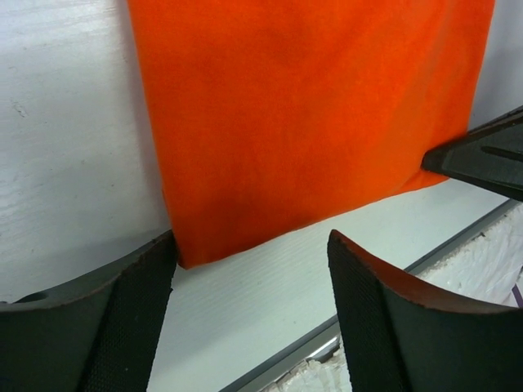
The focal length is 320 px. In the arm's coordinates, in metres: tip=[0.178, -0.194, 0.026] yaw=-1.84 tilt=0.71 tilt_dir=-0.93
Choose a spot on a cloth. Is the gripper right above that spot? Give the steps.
Cloth: pixel (298, 112)
Spot straight below the gripper: (237, 240)
Error right in the image ≈ 0.030 m
Error up in the image ≈ 0.062 m
Image right, in the arm's axes = (cos(yaw), sin(yaw)) = (cos(-1.84), sin(-1.84)) = (-0.266, -0.964)
Image up, in the arm's axes = (-sin(yaw), cos(yaw)) = (0.964, -0.266)
Move = error right × image right + error up × image up = 0.030 × (-0.266, -0.964) + 0.062 × (0.964, -0.266) = (0.052, -0.045) m
New position = tip + move = (0.178, -0.194) + (0.052, -0.045) = (0.230, -0.239) m
Distance to move = √(0.052² + (-0.045)²) = 0.069 m
Lined up (within 0.02 m)? 0.069 ≥ 0.02, so no
